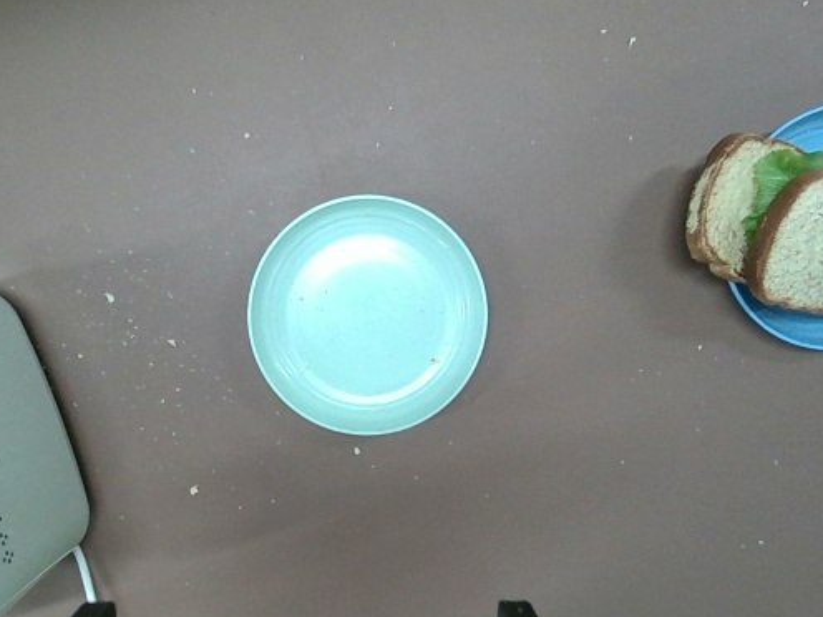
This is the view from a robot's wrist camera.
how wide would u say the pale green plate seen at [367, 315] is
Probably around 20.1 cm.

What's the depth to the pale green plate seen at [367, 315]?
Roughly 54.9 cm.

